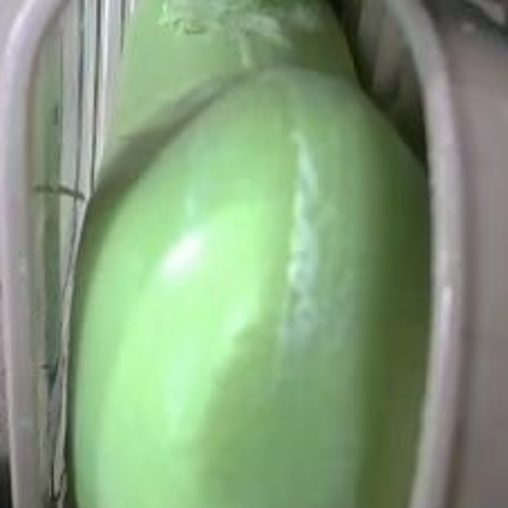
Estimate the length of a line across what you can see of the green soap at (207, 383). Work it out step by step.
Physical size ≈ 2.3 cm
Edges: (72, 378), (420, 392)
Size in pixels = √((420 − 72)² + (392 − 378)²) = 348 px
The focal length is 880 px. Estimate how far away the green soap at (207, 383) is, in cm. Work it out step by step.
Depth = focal length × physical size / size in pixels = 880 × 2.3 / 348 = 5.8 cm
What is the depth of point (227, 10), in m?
0.068
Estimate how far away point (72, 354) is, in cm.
6.2
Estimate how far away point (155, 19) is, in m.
0.071
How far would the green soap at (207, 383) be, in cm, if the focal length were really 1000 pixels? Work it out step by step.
Depth = focal length × physical size / size in pixels = 1000 × 2.3 / 348 = 6.6 cm
